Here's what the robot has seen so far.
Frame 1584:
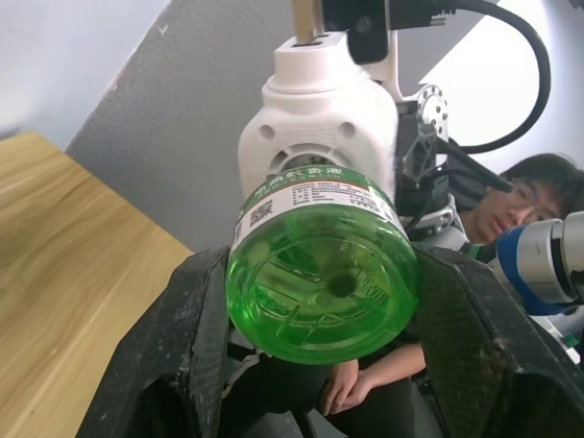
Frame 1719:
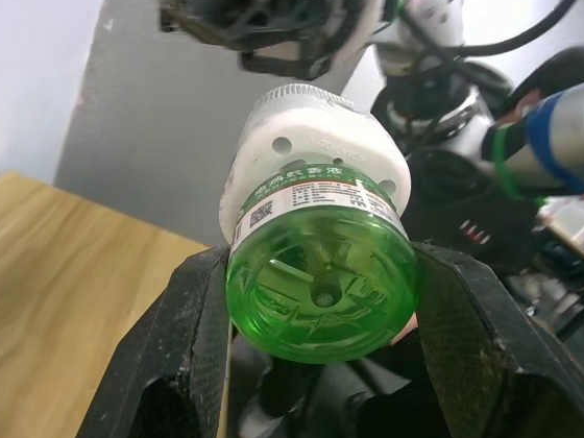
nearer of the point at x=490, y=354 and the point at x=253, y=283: point at x=490, y=354
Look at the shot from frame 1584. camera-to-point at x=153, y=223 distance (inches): 21.4
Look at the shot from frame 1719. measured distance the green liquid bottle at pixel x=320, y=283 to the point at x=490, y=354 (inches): 1.5
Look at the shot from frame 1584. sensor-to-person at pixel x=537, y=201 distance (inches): 34.6
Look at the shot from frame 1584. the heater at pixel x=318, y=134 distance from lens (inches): 5.1
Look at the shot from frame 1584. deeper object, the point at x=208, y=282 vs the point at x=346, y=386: point at x=346, y=386
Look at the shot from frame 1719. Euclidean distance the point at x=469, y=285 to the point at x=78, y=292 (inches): 14.9
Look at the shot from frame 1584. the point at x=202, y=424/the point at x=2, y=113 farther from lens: point at x=2, y=113
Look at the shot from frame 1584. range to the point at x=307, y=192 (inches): 3.7
